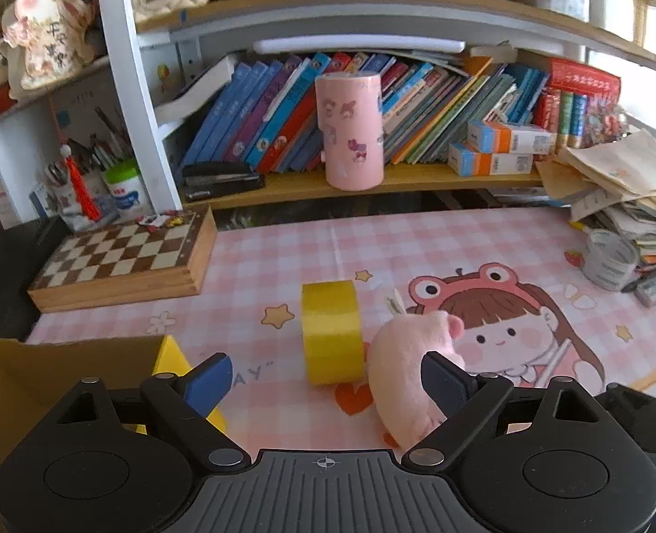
For this image, is the camera closer to the wooden chess box at x=125, y=261 or not, when compared with the yellow cardboard box at x=42, y=380? Write 1 for yes and 0 for no. 0
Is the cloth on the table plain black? No, it's pink and white.
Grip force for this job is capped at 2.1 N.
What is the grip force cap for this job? The grip force is capped at 2.1 N.
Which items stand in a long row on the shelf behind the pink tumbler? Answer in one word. Books
Taking 400 millimeters as the threshold, is the pig at x=407, y=366 beyond it from the camera? Write 1 for yes and 0 for no. 0
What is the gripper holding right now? Nothing, it's empty.
